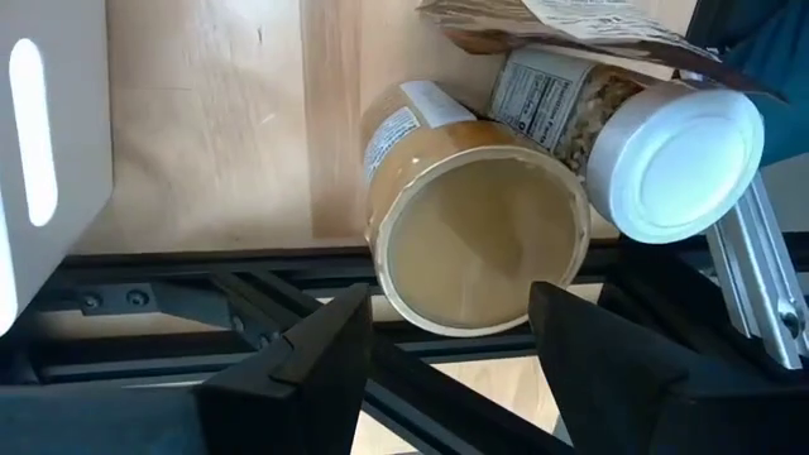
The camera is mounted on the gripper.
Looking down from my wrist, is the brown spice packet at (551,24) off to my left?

No.

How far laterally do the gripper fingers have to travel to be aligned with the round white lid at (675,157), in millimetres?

right 60

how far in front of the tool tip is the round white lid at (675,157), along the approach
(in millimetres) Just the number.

11

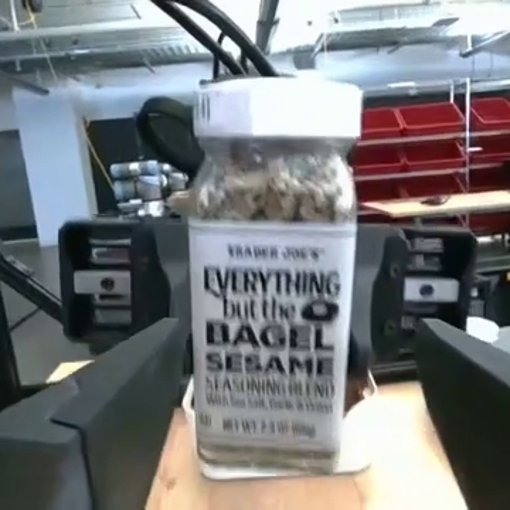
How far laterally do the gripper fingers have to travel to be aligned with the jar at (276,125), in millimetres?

left 5

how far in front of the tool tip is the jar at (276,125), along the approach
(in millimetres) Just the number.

12

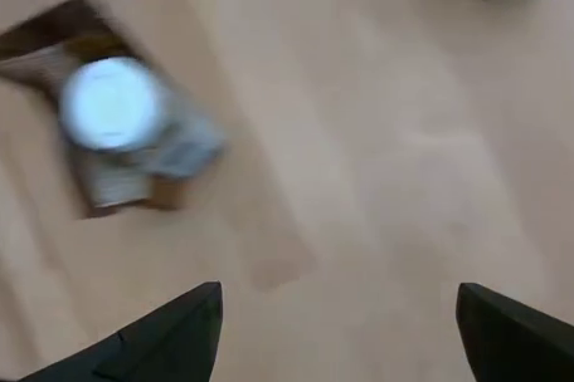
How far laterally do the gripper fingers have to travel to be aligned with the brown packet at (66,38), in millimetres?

left 126

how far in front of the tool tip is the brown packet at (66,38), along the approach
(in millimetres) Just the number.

121

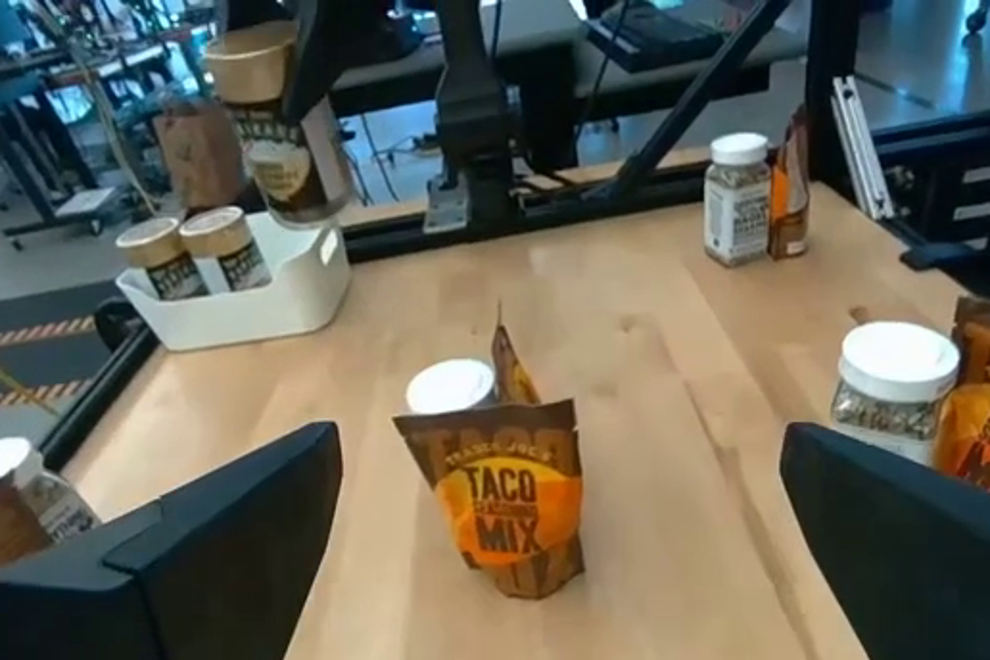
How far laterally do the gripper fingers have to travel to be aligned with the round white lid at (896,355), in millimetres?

right 159

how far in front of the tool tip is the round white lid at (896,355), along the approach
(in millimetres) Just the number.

154

